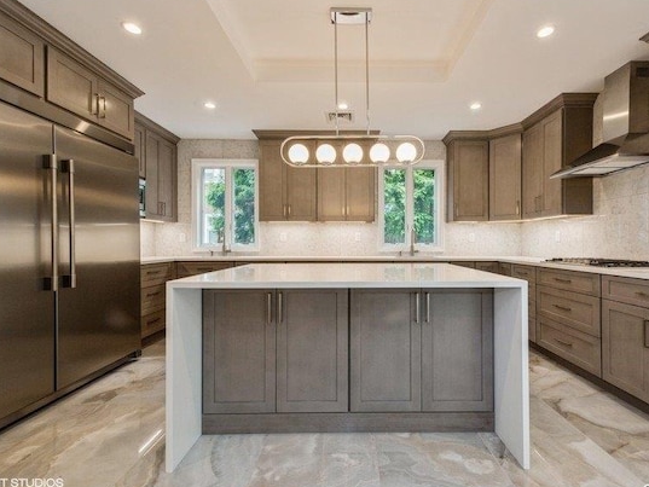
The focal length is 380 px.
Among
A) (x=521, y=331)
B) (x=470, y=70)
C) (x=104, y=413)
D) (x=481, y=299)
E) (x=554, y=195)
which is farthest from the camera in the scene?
(x=554, y=195)

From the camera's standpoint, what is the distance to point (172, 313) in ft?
6.19

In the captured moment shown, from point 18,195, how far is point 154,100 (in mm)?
1906

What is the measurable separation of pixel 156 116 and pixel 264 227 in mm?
1818

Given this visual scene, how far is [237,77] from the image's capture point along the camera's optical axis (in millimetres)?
3263

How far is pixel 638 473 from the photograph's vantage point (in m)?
1.71

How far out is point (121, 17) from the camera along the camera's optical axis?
2428mm

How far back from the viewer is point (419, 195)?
5163mm

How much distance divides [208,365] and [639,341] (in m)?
2.65

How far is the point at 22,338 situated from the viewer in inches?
91.8

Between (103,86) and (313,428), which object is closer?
(313,428)

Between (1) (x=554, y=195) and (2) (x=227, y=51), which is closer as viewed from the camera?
(2) (x=227, y=51)

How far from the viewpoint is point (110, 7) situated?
2331 millimetres

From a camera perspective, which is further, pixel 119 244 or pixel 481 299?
pixel 119 244

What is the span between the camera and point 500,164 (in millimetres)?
4532

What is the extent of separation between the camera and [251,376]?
7.20ft

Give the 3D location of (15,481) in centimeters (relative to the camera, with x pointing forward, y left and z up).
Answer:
(186, 144, -111)

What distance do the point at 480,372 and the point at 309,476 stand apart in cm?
108

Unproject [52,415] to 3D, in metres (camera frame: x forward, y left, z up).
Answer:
(2.55, 1.75, -1.11)

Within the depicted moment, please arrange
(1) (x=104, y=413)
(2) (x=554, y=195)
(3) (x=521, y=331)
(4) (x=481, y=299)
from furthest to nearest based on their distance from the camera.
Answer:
(2) (x=554, y=195) → (1) (x=104, y=413) → (4) (x=481, y=299) → (3) (x=521, y=331)

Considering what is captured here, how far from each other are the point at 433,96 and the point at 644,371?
2754 mm

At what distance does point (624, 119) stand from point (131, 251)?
4.27 m

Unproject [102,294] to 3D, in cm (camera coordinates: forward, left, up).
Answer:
(302, 171, -39)
